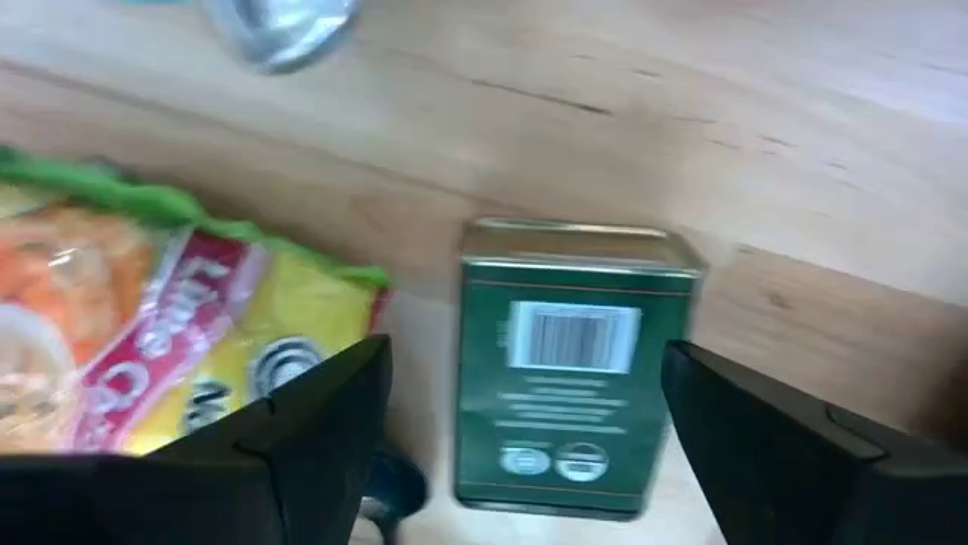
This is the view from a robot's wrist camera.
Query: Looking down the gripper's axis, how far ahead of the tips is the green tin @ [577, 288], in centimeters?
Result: 1.3 cm.
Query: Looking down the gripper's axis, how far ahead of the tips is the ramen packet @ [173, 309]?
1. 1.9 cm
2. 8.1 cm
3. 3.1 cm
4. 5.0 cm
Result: 1
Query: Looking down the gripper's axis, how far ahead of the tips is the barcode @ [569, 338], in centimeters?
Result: 1.4 cm.
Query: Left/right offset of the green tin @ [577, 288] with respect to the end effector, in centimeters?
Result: Right 1.2 cm.
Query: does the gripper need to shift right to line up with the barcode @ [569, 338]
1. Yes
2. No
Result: 1
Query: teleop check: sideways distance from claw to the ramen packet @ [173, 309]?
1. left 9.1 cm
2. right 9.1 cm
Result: 1
